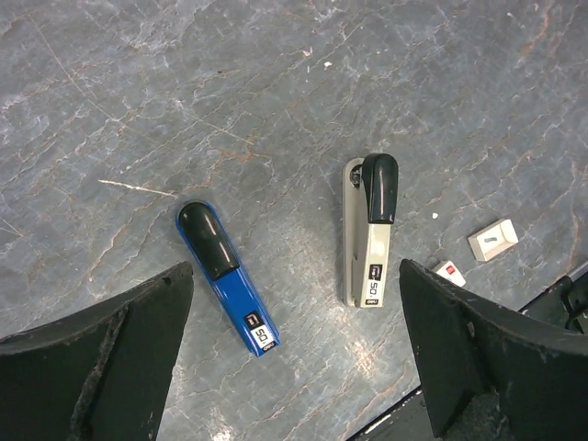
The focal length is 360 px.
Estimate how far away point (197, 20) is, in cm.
35.3
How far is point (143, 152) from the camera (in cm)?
33.1
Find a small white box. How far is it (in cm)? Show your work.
Location: (497, 238)
Opposite edges: (487, 228), (500, 252)
Size in pixels = √((500 - 487)² + (252 - 228)²) = 27 px
True size ≈ 3.2 cm
Distance = focal length · true size / size in pixels = 360 · 3.2 / 27 = 42.7 cm
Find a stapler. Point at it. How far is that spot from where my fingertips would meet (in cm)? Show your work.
Where the fingertips would meet: pixel (294, 269), depth ≈ 14.9 cm
Stapler: pixel (370, 176), depth ≈ 32.4 cm
Forward = object depth - fingertip depth = 32.4 - 14.9 = 17.5 cm
Right of the fingertips ≈ 6.6 cm
Down from the fingertips ≈ -6.0 cm
Straight-line distance = √(forward² + right² + down²) = √(17.5² + 6.6² + (-6.0)²) = 19.6 cm
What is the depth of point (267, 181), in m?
0.359
